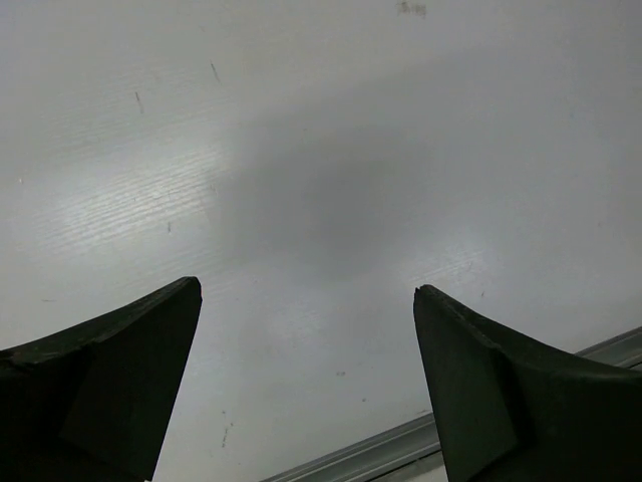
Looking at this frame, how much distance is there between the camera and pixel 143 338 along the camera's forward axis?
0.344 feet

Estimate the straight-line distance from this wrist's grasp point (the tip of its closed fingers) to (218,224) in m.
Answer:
0.208

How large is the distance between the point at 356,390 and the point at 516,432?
1.125 feet

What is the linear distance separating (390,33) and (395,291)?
230mm

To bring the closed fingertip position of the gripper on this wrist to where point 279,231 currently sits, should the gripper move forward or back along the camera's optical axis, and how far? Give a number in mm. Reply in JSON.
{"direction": "forward", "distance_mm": 199}

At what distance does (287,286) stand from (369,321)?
8.9 cm

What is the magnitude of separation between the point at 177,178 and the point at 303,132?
0.368 feet

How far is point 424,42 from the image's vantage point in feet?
1.113

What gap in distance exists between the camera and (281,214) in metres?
0.346

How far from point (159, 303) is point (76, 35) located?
28.2cm

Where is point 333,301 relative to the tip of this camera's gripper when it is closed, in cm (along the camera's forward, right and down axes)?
(22.2, 1.8, 3.7)

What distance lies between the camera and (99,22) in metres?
0.292

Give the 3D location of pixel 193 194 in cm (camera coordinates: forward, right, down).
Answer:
(32.9, -10.7, -4.2)

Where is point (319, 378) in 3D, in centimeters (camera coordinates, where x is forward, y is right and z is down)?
(38.5, -0.2, 13.0)

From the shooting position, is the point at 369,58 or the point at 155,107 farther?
the point at 369,58

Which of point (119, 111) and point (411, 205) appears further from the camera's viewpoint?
point (411, 205)

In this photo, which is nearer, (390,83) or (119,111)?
(119,111)

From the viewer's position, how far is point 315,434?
15.64 inches

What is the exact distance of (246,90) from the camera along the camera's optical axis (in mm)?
321

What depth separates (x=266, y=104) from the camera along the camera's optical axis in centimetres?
32.6

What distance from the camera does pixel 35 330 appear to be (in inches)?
12.90

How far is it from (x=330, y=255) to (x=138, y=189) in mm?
172

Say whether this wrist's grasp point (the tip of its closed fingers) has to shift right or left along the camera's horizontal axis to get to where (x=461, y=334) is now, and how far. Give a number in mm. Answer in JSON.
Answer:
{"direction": "right", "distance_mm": 41}

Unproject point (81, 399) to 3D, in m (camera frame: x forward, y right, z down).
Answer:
(0.078, -0.048, 0.031)

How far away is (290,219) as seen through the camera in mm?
348
